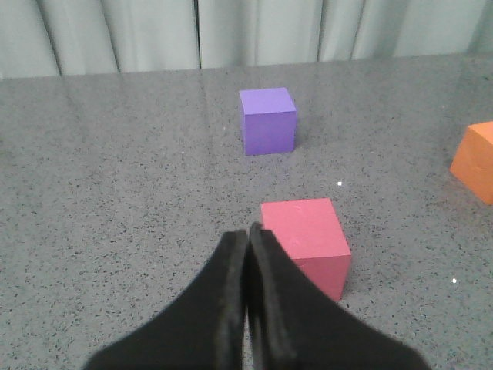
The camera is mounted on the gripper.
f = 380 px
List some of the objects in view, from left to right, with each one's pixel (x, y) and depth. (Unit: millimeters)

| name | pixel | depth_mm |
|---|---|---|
| purple cube | [269, 116] | 438 |
| pink cube | [310, 232] | 294 |
| orange cube | [472, 164] | 401 |

